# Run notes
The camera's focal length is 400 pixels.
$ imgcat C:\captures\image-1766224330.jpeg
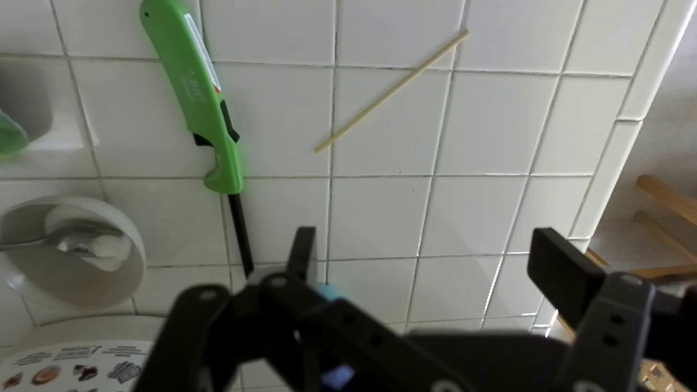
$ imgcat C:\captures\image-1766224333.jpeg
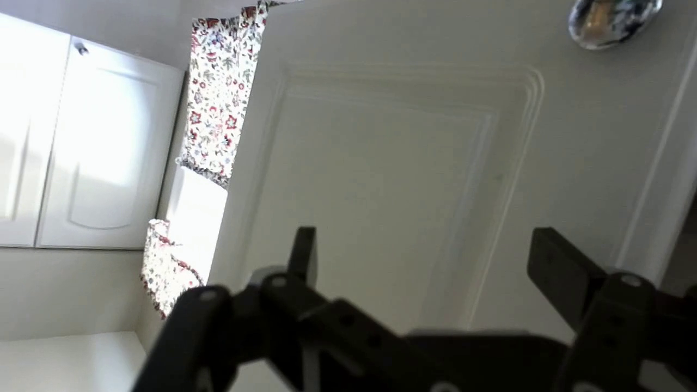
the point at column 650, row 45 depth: 153 mm
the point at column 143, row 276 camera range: 1416 mm
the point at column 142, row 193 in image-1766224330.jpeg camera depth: 401 mm
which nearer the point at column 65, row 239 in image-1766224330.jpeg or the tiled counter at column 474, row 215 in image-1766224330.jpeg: the point at column 65, row 239 in image-1766224330.jpeg
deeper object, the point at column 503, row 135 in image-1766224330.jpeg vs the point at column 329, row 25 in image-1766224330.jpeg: the point at column 503, row 135 in image-1766224330.jpeg
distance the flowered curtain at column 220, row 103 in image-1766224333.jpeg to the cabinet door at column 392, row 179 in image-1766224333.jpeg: 1065 mm
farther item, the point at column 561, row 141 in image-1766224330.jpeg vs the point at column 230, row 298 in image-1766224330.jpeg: the point at column 561, row 141 in image-1766224330.jpeg
